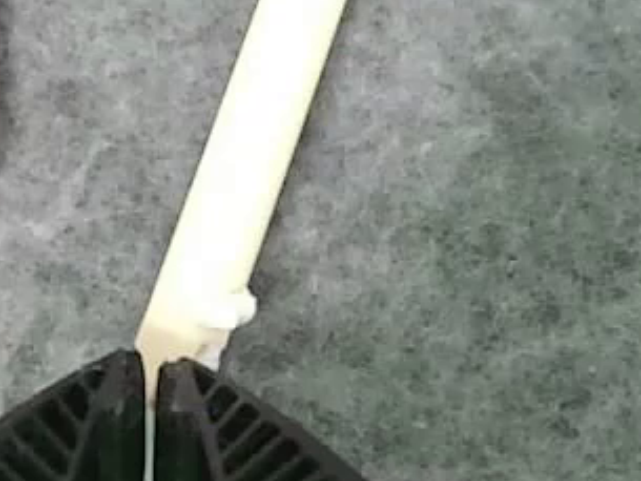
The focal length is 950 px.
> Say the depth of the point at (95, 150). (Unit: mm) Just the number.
142
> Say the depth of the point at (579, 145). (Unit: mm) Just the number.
153
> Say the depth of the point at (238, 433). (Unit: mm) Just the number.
113
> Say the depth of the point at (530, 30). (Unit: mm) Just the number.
154
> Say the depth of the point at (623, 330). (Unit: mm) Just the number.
150
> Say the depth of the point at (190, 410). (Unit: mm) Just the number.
113
